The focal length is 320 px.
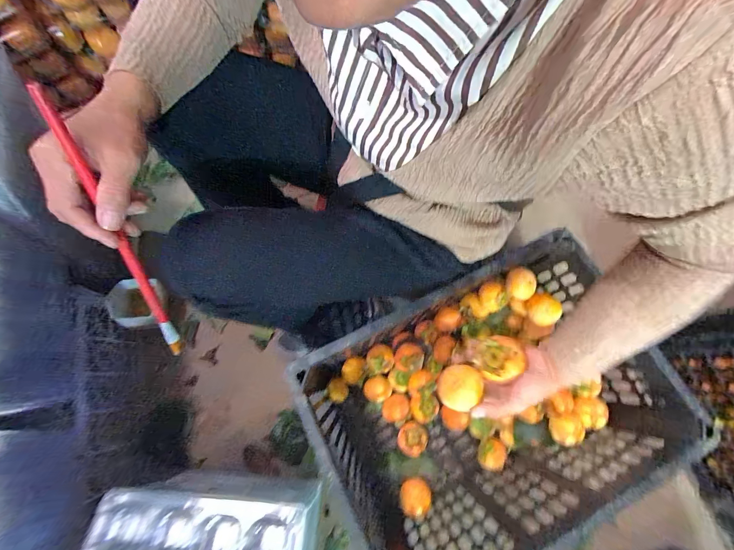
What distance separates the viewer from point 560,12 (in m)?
0.142

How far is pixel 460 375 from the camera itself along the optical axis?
1.339 feet

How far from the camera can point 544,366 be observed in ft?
1.261

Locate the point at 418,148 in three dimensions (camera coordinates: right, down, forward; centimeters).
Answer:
(4.3, -10.6, 26.8)

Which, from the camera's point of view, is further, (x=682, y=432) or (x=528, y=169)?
(x=682, y=432)

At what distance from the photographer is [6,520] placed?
0.385m

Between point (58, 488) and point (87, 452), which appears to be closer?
point (58, 488)

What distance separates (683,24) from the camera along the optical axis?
0.119 meters

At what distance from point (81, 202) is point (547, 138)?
0.322 m

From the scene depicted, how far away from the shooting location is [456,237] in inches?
16.33

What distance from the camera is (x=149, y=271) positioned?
309mm

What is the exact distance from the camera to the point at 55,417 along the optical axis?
0.476 m

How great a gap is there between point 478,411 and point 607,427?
12.69 inches

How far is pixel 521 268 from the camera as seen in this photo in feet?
1.920

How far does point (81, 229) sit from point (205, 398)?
53.2 centimetres

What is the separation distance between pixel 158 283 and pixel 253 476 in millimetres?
469

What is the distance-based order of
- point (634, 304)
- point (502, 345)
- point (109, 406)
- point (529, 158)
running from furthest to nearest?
point (109, 406)
point (502, 345)
point (634, 304)
point (529, 158)

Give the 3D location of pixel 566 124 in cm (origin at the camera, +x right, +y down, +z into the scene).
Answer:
(10.2, -7.7, 16.2)

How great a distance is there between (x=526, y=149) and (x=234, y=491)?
702 millimetres

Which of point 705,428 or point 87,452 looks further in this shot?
point 87,452

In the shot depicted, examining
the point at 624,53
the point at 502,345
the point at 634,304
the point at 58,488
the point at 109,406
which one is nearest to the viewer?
the point at 624,53

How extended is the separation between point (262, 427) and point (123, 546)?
0.280 metres

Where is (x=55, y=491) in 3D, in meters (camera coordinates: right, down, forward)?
(-0.442, 0.308, 0.452)
